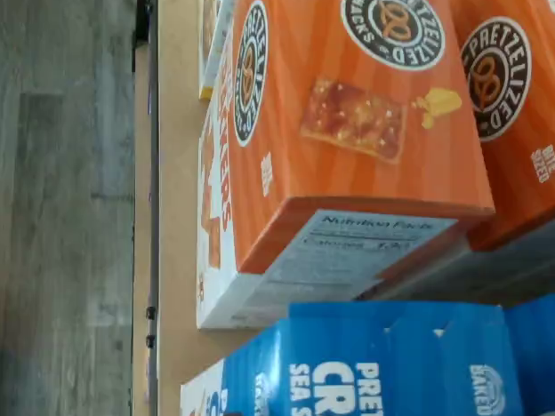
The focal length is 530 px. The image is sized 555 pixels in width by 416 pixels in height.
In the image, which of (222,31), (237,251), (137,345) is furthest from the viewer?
(137,345)

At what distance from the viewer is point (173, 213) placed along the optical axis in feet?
1.201

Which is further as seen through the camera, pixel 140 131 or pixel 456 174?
pixel 140 131

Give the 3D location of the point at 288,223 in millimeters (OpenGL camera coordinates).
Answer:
(4, -5, -174)

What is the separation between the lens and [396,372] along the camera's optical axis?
0.146 m

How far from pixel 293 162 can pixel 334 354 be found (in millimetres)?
57

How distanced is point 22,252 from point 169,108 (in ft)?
2.448

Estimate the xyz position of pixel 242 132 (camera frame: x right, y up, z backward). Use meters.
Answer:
(-0.014, 0.031, -0.220)

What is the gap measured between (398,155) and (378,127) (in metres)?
0.011

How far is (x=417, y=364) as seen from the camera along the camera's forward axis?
14.8cm

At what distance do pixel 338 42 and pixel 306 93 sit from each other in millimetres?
24

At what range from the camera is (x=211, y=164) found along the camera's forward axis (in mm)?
300

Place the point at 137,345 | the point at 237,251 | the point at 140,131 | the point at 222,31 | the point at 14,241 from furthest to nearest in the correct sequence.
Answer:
1. the point at 140,131
2. the point at 14,241
3. the point at 137,345
4. the point at 222,31
5. the point at 237,251

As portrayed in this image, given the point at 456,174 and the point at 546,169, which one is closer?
the point at 456,174

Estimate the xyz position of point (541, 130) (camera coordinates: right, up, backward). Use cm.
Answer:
(10.6, 3.1, -21.6)

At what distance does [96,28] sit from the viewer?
1.249 metres

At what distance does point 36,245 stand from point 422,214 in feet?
3.247

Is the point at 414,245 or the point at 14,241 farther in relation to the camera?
the point at 14,241

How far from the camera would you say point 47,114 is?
1.133m

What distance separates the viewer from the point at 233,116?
9.43 inches

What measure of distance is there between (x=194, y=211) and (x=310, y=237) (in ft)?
0.648

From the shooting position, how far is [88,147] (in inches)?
44.38

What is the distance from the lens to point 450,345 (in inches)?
6.00
